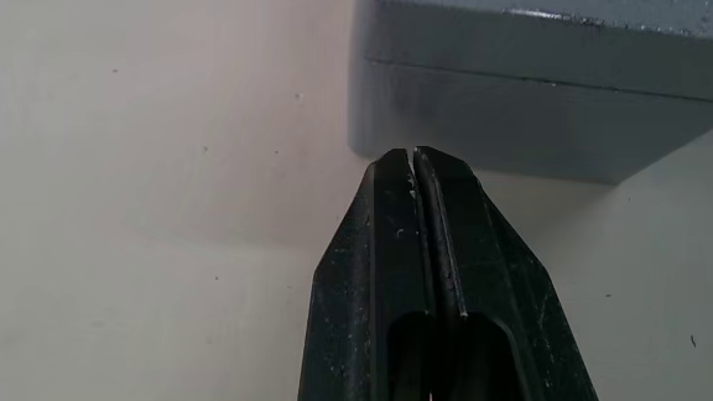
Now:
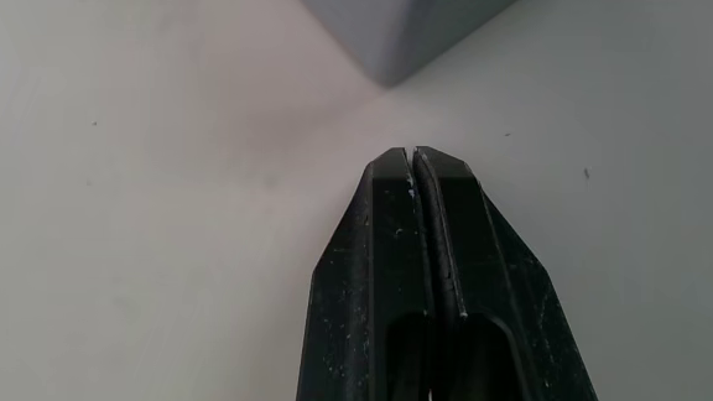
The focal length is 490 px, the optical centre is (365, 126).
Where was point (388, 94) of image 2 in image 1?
hidden
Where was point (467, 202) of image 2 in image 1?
on the gripper
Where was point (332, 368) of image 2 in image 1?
on the gripper
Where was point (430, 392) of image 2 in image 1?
on the gripper
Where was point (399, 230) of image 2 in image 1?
on the gripper
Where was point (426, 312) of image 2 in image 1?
on the gripper
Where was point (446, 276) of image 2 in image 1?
on the gripper
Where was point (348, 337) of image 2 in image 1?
on the gripper
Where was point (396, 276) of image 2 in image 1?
on the gripper
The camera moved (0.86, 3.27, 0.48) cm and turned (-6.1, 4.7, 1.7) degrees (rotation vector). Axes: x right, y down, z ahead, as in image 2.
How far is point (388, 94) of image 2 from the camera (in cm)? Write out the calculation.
In image 1: hidden, so can't triangulate
Depth ≈ 10.8 cm
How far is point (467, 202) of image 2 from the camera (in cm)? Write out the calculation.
In image 1: it moves with the camera, so can't triangulate
Depth ≈ 7.1 cm
